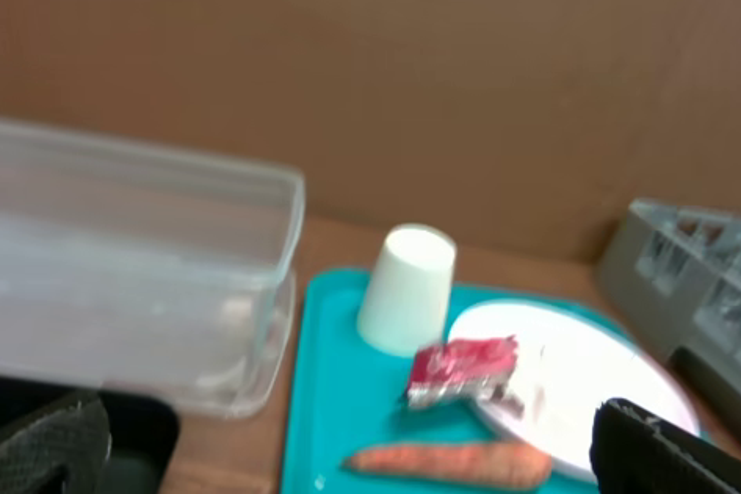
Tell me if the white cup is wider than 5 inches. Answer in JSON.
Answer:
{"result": false}
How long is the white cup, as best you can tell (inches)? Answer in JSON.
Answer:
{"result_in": 4.2}
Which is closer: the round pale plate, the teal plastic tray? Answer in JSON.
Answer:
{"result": "teal plastic tray"}
